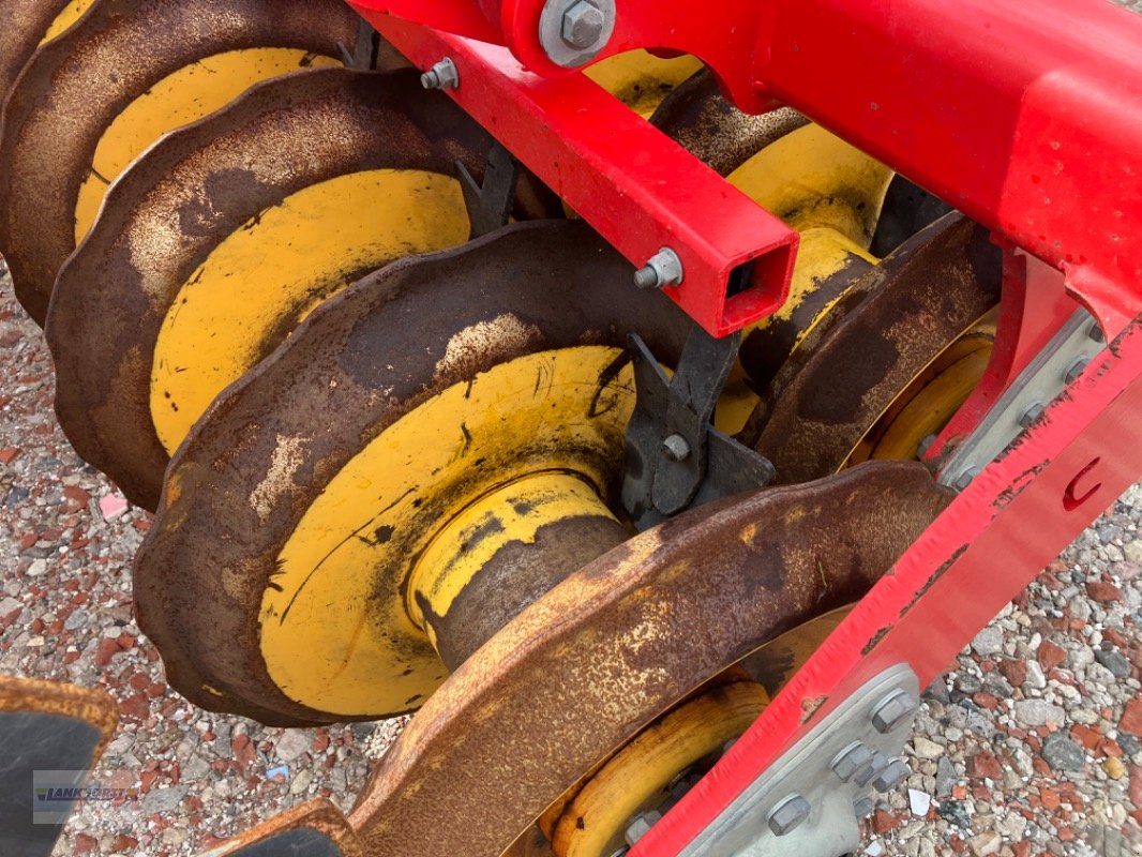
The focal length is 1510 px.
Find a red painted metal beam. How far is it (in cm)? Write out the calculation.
Position in the image: (622, 177)
Edge pixels: (362, 10), (783, 297)
Size in pixels = sqrt((783 - 362)^2 + (297 - 10)^2) = 510 px
True size ≈ 36.5 cm
Distance from the camera = focal length * true size / size in pixels = 1510 * 36.5 / 510 = 108.1 cm
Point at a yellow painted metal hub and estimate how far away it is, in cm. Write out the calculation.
Position in the image: (417, 504)
Edge pixels: (273, 679), (599, 346)
Size in pixels = sqrt((599 - 273)^2 + (679 - 346)^2) = 466 px
True size ≈ 37.5 cm
Distance from the camera = focal length * true size / size in pixels = 1510 * 37.5 / 466 = 121.5 cm
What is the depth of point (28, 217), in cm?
156.8
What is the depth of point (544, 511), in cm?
121.4
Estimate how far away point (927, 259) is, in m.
1.15
